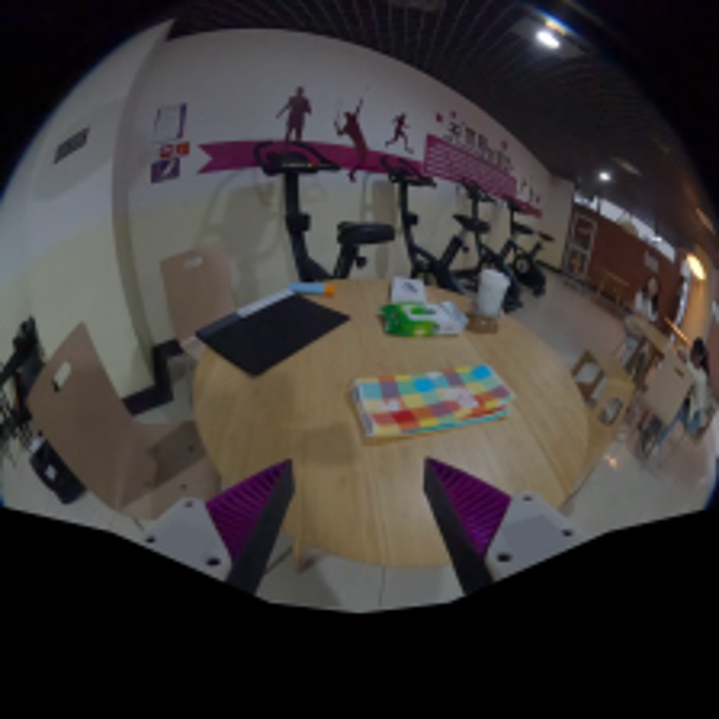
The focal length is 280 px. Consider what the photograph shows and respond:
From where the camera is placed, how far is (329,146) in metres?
1.75

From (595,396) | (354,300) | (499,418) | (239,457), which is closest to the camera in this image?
(239,457)

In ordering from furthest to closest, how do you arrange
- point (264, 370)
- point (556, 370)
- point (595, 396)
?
point (595, 396) → point (556, 370) → point (264, 370)

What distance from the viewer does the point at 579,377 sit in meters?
2.08

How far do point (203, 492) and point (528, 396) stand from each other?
855mm

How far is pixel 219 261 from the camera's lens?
4.164ft

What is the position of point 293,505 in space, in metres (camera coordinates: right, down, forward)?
(-0.083, 0.184, 0.311)

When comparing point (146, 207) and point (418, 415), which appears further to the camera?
point (146, 207)

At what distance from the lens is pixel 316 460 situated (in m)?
0.37

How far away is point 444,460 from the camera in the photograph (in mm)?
384

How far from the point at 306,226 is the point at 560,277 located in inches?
260.33

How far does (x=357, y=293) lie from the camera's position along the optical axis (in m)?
0.87

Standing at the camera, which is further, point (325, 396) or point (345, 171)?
point (345, 171)

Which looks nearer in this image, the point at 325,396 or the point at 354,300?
the point at 325,396

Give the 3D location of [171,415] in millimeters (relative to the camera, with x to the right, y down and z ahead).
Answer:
(-1110, 338, 1360)

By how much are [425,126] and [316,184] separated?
1488 mm

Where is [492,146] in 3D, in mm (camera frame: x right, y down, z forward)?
(1962, -3137, 2856)

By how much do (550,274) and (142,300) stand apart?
7537 millimetres

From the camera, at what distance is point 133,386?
125.7 centimetres

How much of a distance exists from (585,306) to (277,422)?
18.832 ft

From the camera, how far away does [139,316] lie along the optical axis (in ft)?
4.51

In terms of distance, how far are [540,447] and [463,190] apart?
3609 millimetres

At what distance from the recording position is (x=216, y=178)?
1.40 meters
